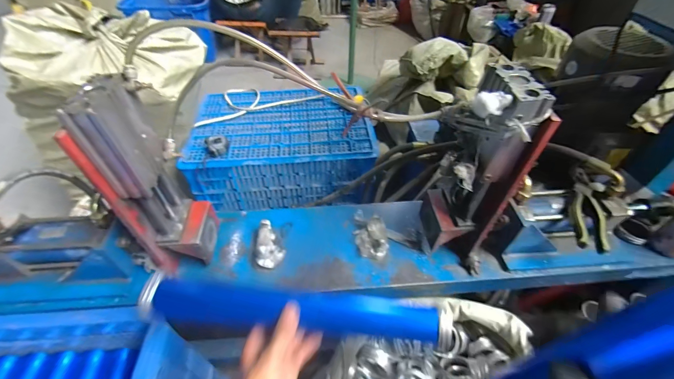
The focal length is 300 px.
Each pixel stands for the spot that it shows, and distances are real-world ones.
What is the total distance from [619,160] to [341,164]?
0.68 metres

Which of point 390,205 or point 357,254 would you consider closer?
point 357,254

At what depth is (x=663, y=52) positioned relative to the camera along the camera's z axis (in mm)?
567

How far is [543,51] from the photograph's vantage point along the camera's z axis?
1.12 metres

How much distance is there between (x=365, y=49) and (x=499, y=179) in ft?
5.09

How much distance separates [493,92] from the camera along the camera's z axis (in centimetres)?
35.0

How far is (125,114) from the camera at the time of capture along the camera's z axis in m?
0.36

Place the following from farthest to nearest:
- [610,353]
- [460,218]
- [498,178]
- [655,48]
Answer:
[655,48]
[460,218]
[498,178]
[610,353]

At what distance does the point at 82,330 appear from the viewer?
592 mm

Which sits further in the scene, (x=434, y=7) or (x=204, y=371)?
(x=434, y=7)

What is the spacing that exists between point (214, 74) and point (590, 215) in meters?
1.77

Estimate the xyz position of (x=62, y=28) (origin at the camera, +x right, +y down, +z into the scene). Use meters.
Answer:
(-0.712, -0.418, 0.784)

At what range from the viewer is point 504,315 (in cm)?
49.4

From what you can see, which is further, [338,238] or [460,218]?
[338,238]

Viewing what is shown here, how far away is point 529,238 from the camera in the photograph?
549 millimetres

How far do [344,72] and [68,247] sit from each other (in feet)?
6.14

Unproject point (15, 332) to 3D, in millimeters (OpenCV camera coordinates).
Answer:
(-617, 276, 581)

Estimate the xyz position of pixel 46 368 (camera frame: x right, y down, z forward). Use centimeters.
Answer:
(-54.5, 33.6, 56.8)

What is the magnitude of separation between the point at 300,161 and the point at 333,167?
0.12 m

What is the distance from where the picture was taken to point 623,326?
198 mm

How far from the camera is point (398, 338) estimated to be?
21.25 inches

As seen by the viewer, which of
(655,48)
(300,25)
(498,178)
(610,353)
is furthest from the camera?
(300,25)

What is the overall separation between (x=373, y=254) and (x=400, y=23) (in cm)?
254.3
